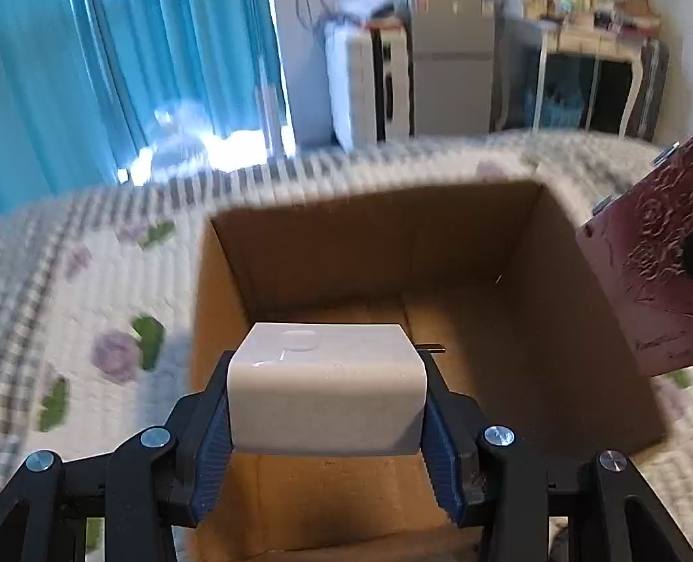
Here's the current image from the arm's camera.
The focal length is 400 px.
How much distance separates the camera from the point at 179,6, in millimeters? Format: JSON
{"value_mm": 1423}
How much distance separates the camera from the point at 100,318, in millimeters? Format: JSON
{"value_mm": 277}
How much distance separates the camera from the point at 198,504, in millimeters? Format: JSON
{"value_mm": 61}
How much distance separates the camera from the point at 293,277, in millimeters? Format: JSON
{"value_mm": 253}
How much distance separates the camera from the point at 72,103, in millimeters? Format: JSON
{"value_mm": 1260}
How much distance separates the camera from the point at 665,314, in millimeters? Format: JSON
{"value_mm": 140}
